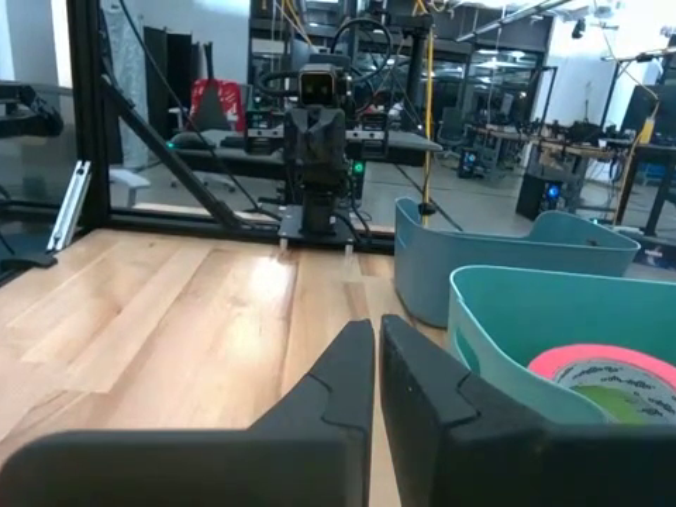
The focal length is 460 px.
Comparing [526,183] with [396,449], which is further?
[526,183]

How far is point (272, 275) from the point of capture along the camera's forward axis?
636 millimetres

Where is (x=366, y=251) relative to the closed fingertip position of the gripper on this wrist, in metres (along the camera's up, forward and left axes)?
(0.023, 0.666, -0.039)

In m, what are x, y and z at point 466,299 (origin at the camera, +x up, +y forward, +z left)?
(-0.039, 0.389, -0.110)

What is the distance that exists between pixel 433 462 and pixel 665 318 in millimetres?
448

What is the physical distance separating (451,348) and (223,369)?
0.665 ft

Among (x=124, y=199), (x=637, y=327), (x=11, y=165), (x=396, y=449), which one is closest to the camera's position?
(x=396, y=449)

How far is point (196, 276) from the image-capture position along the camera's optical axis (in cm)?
60.2

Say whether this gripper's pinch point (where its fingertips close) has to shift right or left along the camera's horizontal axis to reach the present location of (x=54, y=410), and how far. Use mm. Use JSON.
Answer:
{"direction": "left", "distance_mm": 223}

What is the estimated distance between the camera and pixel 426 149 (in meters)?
1.253

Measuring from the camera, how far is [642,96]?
4354 millimetres

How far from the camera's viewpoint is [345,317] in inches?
21.18

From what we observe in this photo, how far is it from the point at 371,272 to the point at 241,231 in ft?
0.753

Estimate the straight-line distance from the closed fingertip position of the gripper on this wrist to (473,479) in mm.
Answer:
58

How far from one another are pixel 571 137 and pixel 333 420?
6072 mm

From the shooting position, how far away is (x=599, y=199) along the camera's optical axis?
5.143m

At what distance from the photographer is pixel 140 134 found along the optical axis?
0.689m

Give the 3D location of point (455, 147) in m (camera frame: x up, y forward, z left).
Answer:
(1.462, 6.289, -1.614)

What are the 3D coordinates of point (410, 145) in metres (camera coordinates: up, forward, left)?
(0.295, 1.251, -0.198)

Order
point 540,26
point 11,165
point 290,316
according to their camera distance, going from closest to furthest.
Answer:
point 290,316 < point 11,165 < point 540,26

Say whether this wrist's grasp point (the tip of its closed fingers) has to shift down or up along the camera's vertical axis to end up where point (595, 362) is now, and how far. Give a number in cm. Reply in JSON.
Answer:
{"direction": "down", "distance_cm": 6.4}

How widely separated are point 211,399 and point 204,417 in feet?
0.072

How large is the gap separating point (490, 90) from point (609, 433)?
6486 millimetres

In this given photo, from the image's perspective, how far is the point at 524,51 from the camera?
5773mm

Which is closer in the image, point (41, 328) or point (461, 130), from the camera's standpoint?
point (41, 328)

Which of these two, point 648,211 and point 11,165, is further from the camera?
point 648,211

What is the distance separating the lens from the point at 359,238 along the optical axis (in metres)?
0.768
